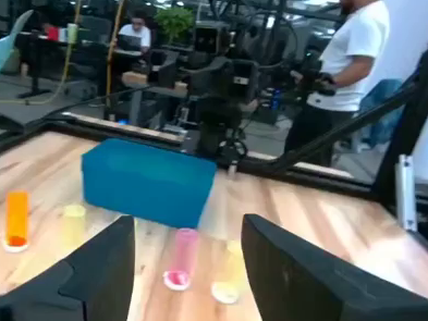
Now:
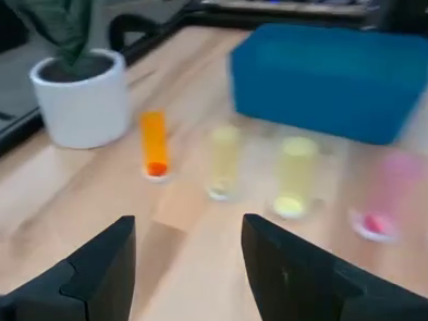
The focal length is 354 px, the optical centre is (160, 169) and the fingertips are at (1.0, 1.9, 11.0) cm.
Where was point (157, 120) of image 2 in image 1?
[22, 199]
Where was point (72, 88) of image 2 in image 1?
out of view
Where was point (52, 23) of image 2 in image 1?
out of view
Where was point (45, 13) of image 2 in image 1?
out of view
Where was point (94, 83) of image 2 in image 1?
out of view
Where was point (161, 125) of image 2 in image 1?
[25, 204]
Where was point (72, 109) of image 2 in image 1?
out of view
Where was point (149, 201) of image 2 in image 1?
[8, 268]
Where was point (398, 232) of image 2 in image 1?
[192, 284]
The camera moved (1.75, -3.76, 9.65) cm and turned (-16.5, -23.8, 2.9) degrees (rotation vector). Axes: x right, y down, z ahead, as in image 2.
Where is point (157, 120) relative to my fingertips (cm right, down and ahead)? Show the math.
Match in image 1: (22, 199)
Lens distortion: small
Without the rotation = (22, 199) rotated by (16.5, 23.8, -2.9) degrees = (175, 99)
Shift in y = 99 - 120 = -21 px
Pixels from centre = 99 - 169 = -70 px
Depth = (focal length * move down - pixels from centre * move ahead) / shift = (354 * (-3.76) - (-70) * 9.65) / (-21) = (-1331.04 - (-675.5)) / (-21) = -655.54 / (-21) = 31.2 cm
Right of the camera = (x - centre x) * depth / focal length = (157 - 160) * 31.2 / 354 = -0.3 cm
Down from the camera = (y - centre y) * depth / focal length = (120 - 169) * 31.2 / 354 = -4.3 cm
From the fingertips = (right, down, depth) - fingertips = (-0.3, -4.3, 31.2) - (1.0, 1.9, 11.0) = (-1.3, -6.2, 20.2) cm
Would the fingertips close on that exact spot? no
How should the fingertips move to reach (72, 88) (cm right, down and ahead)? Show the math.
Match in image 1: out of view, so can't triangulate
Depth ~ 33.5 cm
Right of the camera = (x - centre x) * depth / focal length = (72 - 160) * 33.5 / 354 = -8.3 cm
Down from the camera = (y - centre y) * depth / focal length = (88 - 169) * 33.5 / 354 = -7.7 cm
From the fingertips = (right, down, depth) - fingertips = (-8.3, -7.7, 33.5) - (1.0, 1.9, 11.0) = (-9.3, -9.6, 22.5) cm
Would the fingertips close on that exact spot? no
